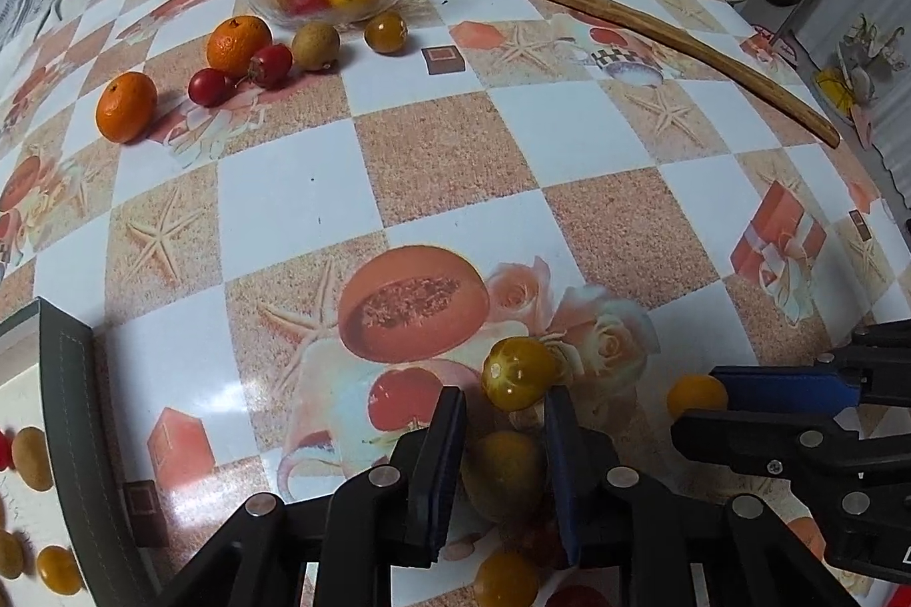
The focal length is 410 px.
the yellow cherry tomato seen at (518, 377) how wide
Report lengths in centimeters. Roughly 2.3 centimeters
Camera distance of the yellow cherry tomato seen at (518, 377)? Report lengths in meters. Roughly 0.119 meters
